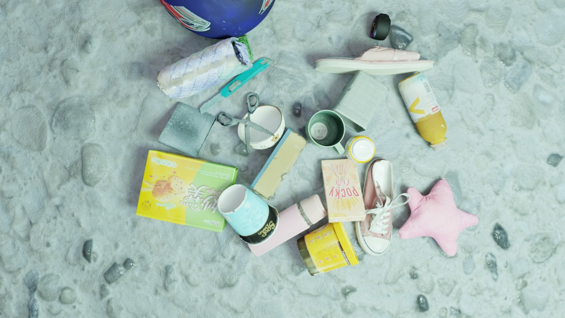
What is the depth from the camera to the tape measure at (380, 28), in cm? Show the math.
Edges: (380, 13), (380, 40)
Real size across the line of sight ≈ 6.5 cm
Apparent size = 40 - 13 = 27 px
Focal length ≈ 410 px
Depth = focal length · real size / apparent size = 410 · 6.5 / 27 = 98.7 cm
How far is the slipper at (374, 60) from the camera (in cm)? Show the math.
Edges: (314, 62), (434, 62)
Real size across the line of sight ≈ 27.9 cm
Apparent size = 434 - 314 = 120 px
Depth = focal length · real size / apparent size = 410 · 27.9 / 120 = 95.3 cm
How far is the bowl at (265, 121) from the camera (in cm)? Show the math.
Edges: (243, 142), (279, 109)
Real size across the line of sight ≈ 11.5 cm
Apparent size = √((279 - 243)² + (142 - 109)²) = 49 px
Depth = focal length · real size / apparent size = 410 · 11.5 / 49 = 96.2 cm
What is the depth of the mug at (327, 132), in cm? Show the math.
Edges: (316, 112), (341, 154)
Real size across the line of sight ≈ 11.4 cm
Apparent size = √((341 - 316)² + (154 - 112)²) = 49 px
Depth = focal length · real size / apparent size = 410 · 11.4 / 49 = 95.4 cm
